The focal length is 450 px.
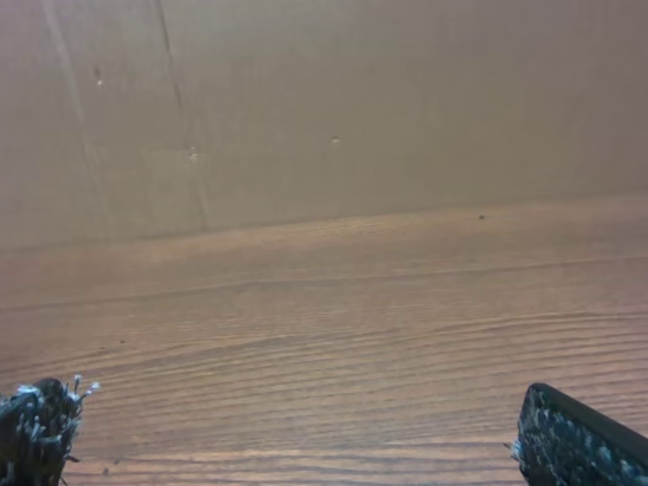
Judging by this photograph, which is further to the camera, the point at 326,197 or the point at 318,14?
the point at 326,197

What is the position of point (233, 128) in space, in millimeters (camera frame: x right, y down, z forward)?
(-119, -150, 585)

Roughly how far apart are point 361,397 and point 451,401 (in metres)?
0.064

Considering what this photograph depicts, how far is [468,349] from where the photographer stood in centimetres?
37.3

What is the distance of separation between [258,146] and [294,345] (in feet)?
0.983

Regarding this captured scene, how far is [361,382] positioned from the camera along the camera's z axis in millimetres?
352

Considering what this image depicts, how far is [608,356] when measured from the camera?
351 millimetres

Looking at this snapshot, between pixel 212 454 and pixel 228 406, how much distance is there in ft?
0.143

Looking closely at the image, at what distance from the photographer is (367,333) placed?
404mm

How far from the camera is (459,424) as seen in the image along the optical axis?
1.011 ft

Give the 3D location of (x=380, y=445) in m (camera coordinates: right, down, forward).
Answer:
(0.037, 0.133, 0.299)

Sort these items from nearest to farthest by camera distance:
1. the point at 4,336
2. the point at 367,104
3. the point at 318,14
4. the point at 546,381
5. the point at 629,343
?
the point at 546,381
the point at 629,343
the point at 4,336
the point at 318,14
the point at 367,104

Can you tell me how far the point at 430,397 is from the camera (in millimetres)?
331

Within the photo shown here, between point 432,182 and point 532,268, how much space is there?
0.193 meters

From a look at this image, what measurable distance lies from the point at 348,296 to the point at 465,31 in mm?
344

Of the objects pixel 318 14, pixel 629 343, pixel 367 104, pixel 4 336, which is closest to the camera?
pixel 629 343

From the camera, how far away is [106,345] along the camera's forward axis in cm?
42.5

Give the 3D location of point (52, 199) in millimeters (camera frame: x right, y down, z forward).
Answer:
(-391, -63, 624)

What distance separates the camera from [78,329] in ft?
1.480

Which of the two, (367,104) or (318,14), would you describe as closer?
(318,14)

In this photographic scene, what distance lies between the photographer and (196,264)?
1.824ft

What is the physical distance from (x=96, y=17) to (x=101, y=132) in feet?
0.461

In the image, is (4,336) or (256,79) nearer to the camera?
(4,336)
